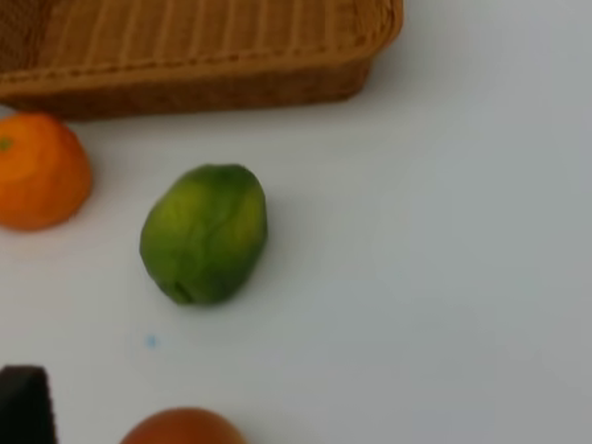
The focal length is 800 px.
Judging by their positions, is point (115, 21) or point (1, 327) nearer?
point (1, 327)

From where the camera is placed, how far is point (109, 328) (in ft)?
1.470

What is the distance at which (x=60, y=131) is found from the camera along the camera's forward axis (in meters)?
0.493

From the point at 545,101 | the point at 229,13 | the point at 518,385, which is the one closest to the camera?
the point at 518,385

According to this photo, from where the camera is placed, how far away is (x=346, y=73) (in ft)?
1.645

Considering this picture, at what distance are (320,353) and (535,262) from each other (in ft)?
0.422

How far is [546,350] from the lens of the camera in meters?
0.405

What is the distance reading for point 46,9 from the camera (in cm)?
63.7

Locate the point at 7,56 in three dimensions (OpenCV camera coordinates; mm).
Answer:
(-202, -117, 575)

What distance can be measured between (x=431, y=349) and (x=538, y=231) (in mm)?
97

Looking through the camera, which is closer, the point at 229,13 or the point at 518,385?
the point at 518,385

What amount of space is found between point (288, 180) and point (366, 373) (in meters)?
0.141

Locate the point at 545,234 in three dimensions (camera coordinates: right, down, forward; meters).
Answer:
(0.140, 0.007, 0.449)

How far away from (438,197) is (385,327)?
9.4 centimetres

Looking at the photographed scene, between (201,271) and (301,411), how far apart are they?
0.086 meters

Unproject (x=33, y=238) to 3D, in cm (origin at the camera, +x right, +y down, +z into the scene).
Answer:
(-15.7, 1.0, 49.5)

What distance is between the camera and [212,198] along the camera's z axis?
422mm

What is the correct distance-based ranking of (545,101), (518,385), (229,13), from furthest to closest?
(229,13) → (545,101) → (518,385)

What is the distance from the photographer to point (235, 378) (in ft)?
1.375

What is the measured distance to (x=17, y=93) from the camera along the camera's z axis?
0.495 meters

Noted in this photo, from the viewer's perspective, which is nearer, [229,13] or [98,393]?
[98,393]

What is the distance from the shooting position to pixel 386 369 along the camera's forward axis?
411 mm

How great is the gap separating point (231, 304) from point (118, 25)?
0.916 ft
